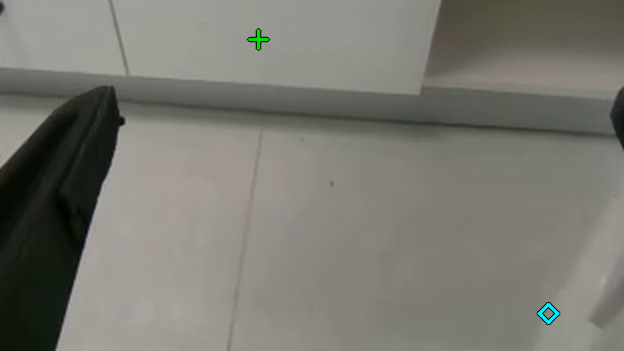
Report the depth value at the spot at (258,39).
~0.755 meters
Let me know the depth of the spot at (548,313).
~0.760 meters
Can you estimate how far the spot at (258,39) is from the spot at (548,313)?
~0.465 meters
